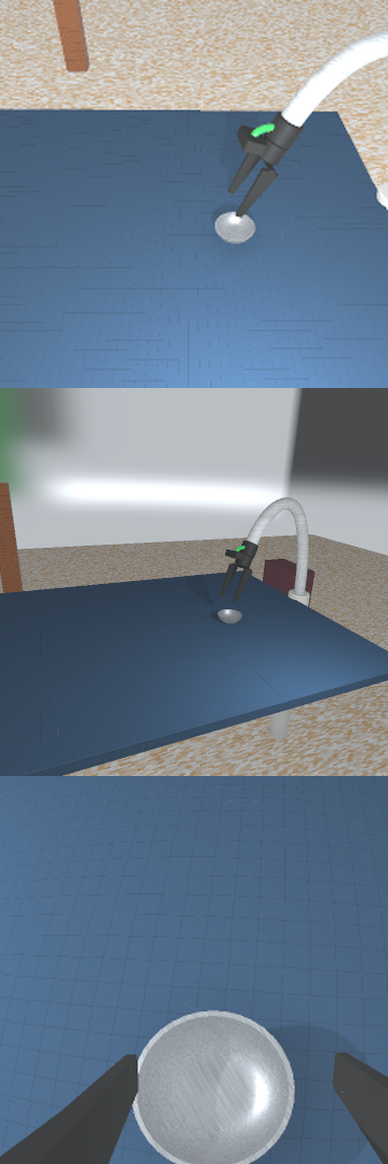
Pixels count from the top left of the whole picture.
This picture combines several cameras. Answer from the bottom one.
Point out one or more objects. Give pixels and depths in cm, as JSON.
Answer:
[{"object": "bowl", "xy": [213, 1092], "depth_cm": 21.2}]

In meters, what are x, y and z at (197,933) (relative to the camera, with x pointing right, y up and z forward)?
(0.003, 0.025, 0.257)

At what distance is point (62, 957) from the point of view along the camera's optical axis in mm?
267

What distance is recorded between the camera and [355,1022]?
0.22 m

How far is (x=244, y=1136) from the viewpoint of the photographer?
7.62 inches

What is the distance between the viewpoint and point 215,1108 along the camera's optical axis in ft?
0.68

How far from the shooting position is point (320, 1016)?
8.79 inches

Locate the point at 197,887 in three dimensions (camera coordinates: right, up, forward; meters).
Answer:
(0.003, 0.061, 0.272)

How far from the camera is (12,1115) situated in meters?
0.23

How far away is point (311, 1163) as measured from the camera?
0.625 feet

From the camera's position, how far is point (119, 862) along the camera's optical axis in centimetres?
29.3
